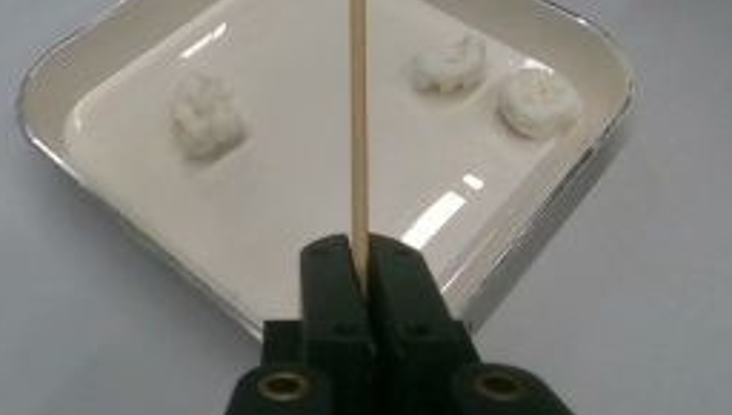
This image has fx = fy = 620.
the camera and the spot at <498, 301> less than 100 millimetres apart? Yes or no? No.
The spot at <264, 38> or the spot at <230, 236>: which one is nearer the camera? The spot at <230, 236>.
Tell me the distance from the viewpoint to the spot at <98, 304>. Approx. 164 millimetres.
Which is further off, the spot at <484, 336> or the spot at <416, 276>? The spot at <484, 336>.
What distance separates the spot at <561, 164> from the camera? Approx. 200 millimetres.
